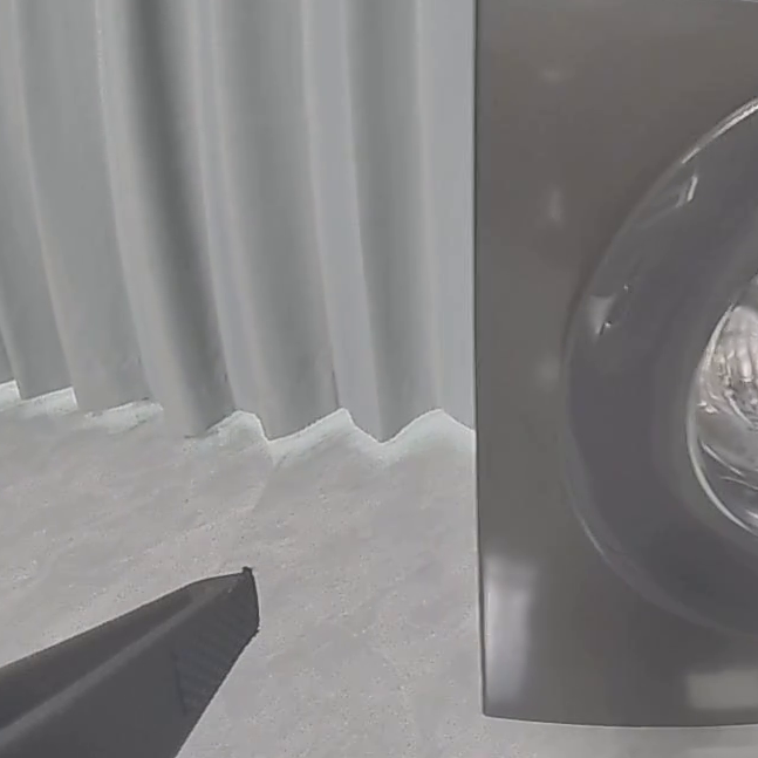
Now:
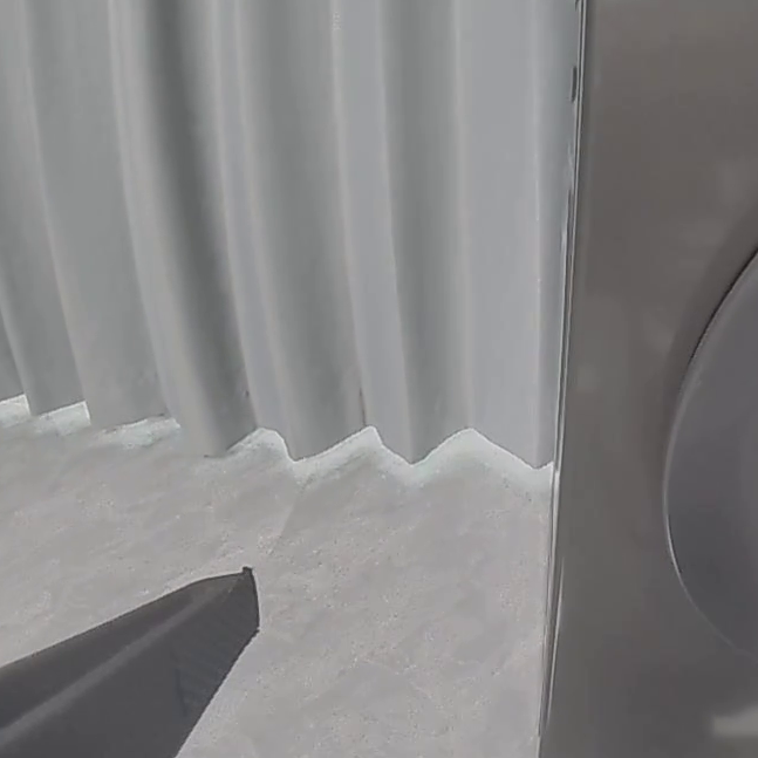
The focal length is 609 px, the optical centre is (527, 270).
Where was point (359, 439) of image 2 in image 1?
[332, 421]
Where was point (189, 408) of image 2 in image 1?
[170, 391]
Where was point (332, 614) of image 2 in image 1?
[298, 580]
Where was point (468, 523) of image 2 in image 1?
[431, 497]
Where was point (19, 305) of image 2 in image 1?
[10, 293]
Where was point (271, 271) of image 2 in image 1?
[245, 258]
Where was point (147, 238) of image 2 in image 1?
[129, 228]
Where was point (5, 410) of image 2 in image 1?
out of view
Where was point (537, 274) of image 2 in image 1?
hidden
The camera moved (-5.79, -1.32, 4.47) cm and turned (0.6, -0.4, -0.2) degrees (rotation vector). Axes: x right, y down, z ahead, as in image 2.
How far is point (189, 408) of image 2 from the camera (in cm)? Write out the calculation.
Match in image 1: (170, 391)
Lens distortion: too large to triangulate
Estimated depth ≈ 95.9 cm
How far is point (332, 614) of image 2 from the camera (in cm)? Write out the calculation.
Match in image 1: (298, 580)
Lens distortion: too large to triangulate
Estimated depth ≈ 71.1 cm
